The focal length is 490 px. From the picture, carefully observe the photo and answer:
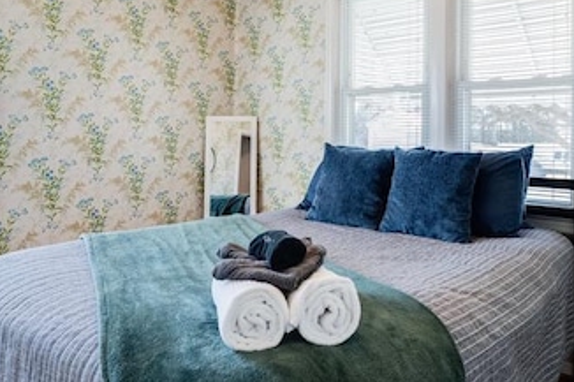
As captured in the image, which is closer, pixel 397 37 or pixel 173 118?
pixel 397 37

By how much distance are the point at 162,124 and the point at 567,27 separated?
274cm

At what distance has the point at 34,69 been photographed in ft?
9.95

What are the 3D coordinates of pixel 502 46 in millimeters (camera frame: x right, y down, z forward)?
(1231, -821, 2608)

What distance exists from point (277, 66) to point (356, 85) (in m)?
0.73

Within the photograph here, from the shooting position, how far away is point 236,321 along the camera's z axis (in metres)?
1.05

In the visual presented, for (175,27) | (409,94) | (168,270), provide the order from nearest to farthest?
1. (168,270)
2. (409,94)
3. (175,27)

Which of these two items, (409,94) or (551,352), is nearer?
(551,352)

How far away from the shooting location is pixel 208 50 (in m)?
3.86

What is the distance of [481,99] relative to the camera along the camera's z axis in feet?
8.95

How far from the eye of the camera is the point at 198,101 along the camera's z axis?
12.7ft

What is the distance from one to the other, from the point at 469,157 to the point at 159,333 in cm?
168

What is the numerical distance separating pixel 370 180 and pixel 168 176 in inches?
70.5

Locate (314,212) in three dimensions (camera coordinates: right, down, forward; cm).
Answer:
(16, 10, 271)

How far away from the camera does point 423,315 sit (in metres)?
1.27

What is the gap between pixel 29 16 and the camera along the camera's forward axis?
2967 millimetres

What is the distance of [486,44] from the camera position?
2.67 m

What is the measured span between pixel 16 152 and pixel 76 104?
448 mm

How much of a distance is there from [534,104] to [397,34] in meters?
1.01

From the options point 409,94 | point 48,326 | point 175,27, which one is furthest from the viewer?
point 175,27

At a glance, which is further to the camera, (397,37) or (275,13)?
(275,13)

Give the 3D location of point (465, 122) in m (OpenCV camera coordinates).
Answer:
(1.07, -0.41, 2.80)

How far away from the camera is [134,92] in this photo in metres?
3.50
